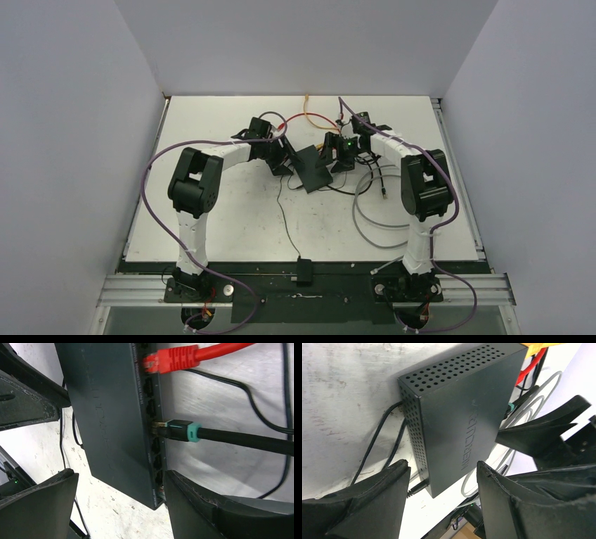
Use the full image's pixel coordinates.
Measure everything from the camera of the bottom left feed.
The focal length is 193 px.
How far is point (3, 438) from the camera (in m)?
0.531
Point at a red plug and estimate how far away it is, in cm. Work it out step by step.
Location: (167, 360)
Edge pixels: (143, 364), (236, 351)
Size in pixels = √((236 − 143)² + (364 − 351)²) = 94 px
Physical size ≈ 5.4 cm
Depth = focal length × physical size / size in pixels = 193 × 5.4 / 94 = 11.1 cm
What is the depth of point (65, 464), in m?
0.332
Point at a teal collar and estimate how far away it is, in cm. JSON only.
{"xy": [194, 432], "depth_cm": 12.0}
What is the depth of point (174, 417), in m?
0.159
